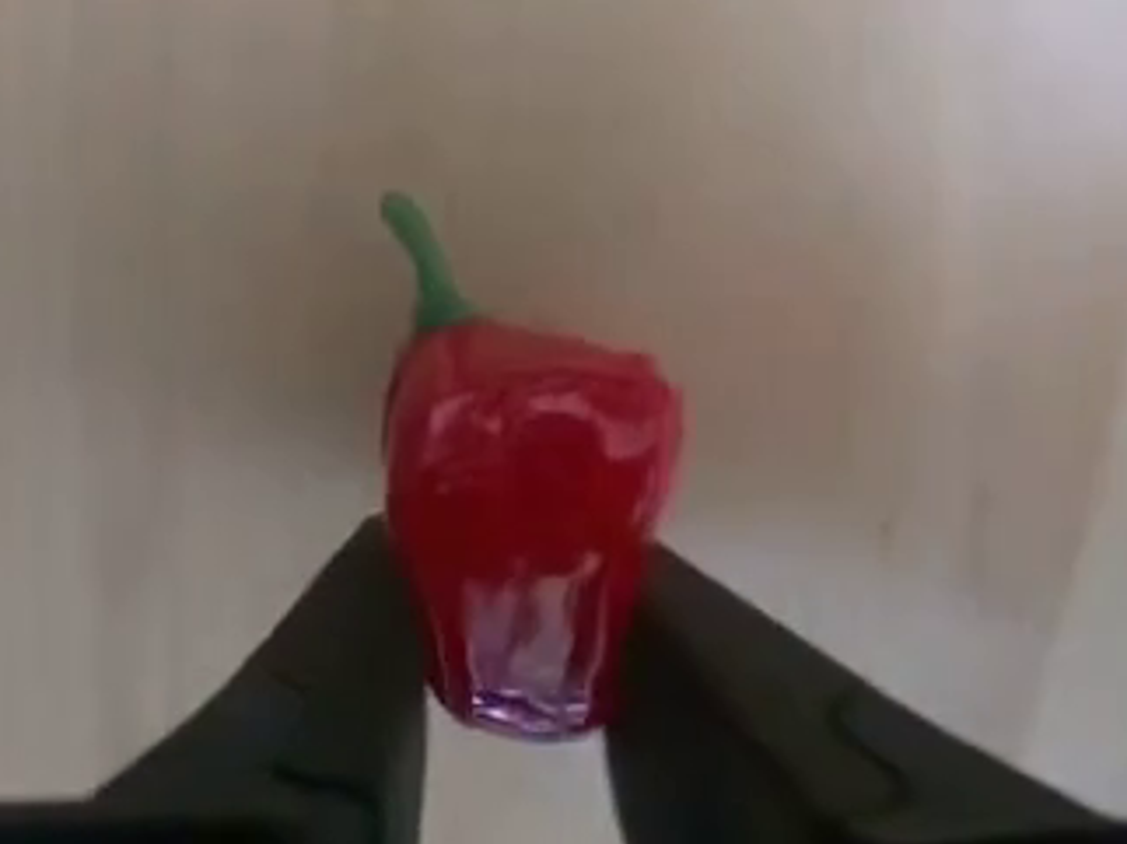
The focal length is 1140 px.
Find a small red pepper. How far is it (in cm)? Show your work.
Location: (519, 495)
Edge pixels: (386, 468), (673, 465)
Size in the image = sqrt((673 - 386)^2 + (468 - 465)^2) = 287 px
Physical size: about 2.2 cm
Distance = focal length * physical size / size in the image = 1140 * 2.2 / 287 = 8.7 cm
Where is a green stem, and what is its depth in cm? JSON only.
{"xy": [418, 257], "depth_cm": 10.9}
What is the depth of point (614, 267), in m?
0.107
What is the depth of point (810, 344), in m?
0.106
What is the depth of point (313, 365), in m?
0.116
